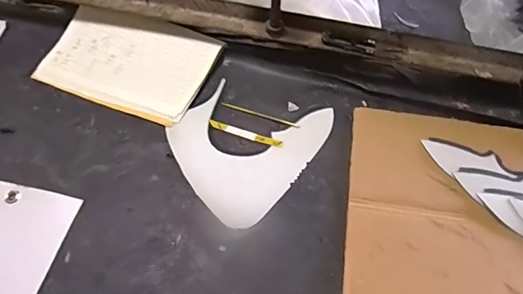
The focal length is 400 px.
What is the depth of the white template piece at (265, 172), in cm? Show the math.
Edges: (331, 107), (219, 221)
Actual size ≈ 19.1 cm
Size in pixels = √((331 - 219)² + (221 - 107)²) = 160 px
Distance from the camera = focal length · actual size / size in pixels = 400 · 19.1 / 160 = 47.8 cm
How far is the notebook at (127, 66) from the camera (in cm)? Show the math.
Edges: (58, 39), (200, 89)
Actual size ≈ 19.8 cm
Size in pixels = √((200 - 58)² + (89 - 39)²) = 151 px
Distance from the camera = focal length · actual size / size in pixels = 400 · 19.8 / 151 = 52.5 cm
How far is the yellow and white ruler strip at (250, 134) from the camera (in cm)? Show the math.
Edges: (209, 124), (282, 145)
Actual size ≈ 9.1 cm
Size in pixels = √((282 - 209)² + (145 - 124)²) = 76 px
Distance from the camera = focal length · actual size / size in pixels = 400 · 9.1 / 76 = 47.9 cm
